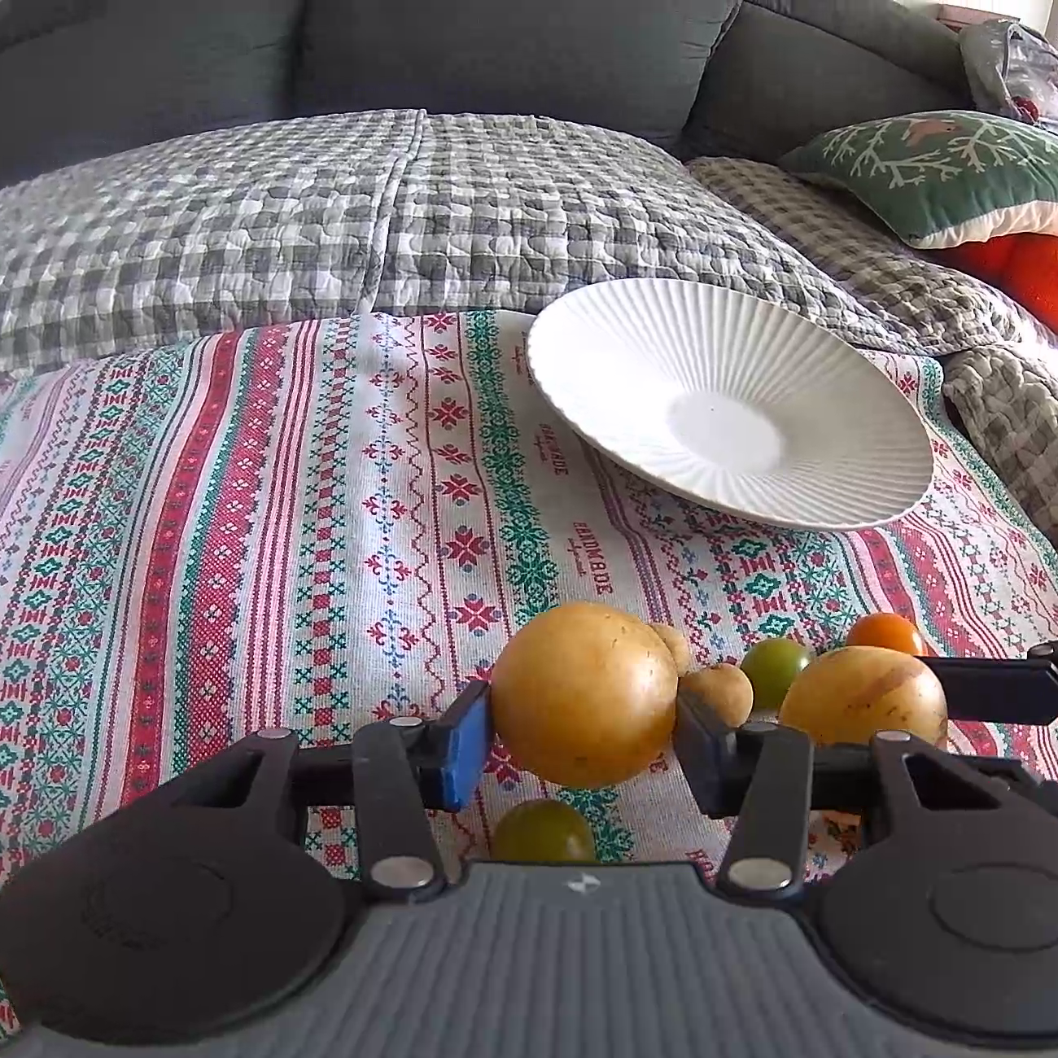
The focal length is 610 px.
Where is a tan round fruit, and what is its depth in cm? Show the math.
Pixel: (584, 681)
Endpoints: (491, 689), (675, 700)
Size in pixels = sqrt((675 - 491)^2 + (700 - 689)^2) = 184 px
Real size ≈ 4.5 cm
Depth = focal length * real size / size in pixels = 610 * 4.5 / 184 = 14.9 cm
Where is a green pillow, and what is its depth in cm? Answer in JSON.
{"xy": [950, 177], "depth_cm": 40.6}
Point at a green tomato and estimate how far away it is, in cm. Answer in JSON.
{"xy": [539, 832], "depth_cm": 14.4}
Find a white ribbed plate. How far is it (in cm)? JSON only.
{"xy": [711, 391], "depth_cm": 32.7}
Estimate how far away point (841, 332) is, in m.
0.369
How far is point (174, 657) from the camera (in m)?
0.174
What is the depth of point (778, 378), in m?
0.330
